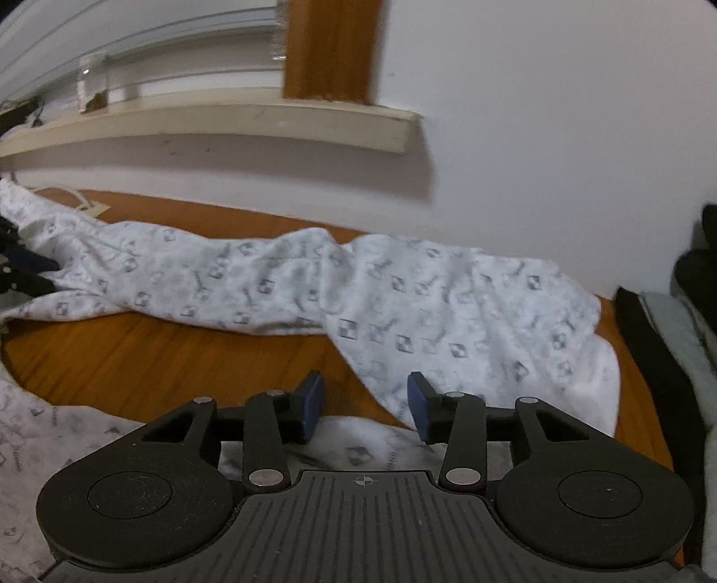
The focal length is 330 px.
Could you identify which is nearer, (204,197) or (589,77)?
(589,77)

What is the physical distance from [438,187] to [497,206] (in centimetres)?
5.1

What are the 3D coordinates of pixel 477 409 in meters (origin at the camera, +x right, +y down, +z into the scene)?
(0.031, 0.031, 0.086)

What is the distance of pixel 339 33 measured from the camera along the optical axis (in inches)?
7.42

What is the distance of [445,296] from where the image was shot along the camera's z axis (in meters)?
0.197

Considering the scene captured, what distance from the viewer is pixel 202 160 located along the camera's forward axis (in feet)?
0.950

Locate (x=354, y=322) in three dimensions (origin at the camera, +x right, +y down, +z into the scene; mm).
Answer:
(-5, 14, 183)

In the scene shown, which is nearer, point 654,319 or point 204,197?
point 654,319

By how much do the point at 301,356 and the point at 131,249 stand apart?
157 millimetres

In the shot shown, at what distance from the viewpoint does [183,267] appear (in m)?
0.201

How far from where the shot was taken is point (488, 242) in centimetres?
27.2

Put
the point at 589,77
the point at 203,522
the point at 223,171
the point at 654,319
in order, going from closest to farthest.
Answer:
the point at 203,522, the point at 589,77, the point at 654,319, the point at 223,171

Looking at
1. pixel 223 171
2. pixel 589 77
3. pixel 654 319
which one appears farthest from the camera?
pixel 223 171

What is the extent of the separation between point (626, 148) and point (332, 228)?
0.865 ft

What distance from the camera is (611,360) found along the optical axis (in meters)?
0.173

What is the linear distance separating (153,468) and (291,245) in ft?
0.560

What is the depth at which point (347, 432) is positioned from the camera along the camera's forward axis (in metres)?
0.123

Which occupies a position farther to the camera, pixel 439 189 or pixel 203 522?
pixel 439 189

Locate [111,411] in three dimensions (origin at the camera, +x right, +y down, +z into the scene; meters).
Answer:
(-0.134, 0.061, 0.136)

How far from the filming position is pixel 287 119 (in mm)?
216

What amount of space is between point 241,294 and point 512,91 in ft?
0.760

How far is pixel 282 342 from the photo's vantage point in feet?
0.619

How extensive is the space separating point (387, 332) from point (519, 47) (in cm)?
21.7
